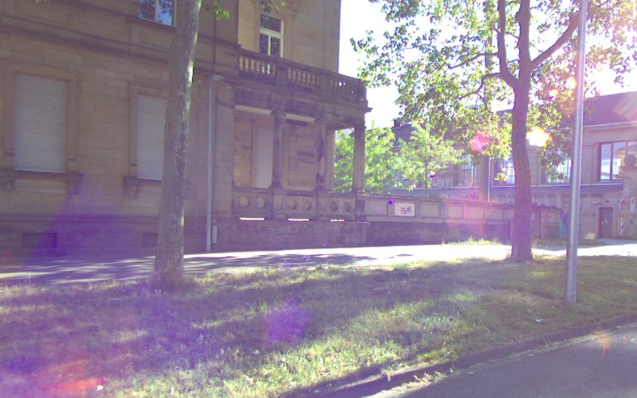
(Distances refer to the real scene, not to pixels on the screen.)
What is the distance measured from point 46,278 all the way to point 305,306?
15.0 ft

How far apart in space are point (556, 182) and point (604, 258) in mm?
27245

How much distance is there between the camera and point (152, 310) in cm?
652

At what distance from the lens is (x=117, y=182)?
42.9ft

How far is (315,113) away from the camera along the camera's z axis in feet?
55.7

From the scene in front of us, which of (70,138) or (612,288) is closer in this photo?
(612,288)

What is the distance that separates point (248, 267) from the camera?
10.1 m

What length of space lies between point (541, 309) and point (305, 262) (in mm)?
6103

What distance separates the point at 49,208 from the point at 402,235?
11.8m

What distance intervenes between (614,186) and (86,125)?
32.6 metres

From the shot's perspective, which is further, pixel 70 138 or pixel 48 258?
pixel 70 138

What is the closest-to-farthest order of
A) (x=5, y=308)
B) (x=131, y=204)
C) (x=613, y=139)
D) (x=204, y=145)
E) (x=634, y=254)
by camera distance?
1. (x=5, y=308)
2. (x=131, y=204)
3. (x=204, y=145)
4. (x=634, y=254)
5. (x=613, y=139)

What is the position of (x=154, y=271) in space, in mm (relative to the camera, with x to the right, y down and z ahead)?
(-2445, 1051, 8031)

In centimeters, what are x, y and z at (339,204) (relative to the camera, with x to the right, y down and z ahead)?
(69, 18, 1756)

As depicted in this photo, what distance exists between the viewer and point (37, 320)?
19.1 feet

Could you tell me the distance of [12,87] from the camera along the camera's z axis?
11788mm

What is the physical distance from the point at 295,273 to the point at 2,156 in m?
6.87

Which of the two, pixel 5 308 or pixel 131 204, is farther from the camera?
pixel 131 204

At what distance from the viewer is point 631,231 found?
32.5m

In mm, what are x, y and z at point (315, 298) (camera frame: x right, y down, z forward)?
(-46, 1399, 7658)

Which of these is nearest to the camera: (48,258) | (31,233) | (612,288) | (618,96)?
(612,288)

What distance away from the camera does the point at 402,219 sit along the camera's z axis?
19.5m

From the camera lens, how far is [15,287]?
25.0 ft
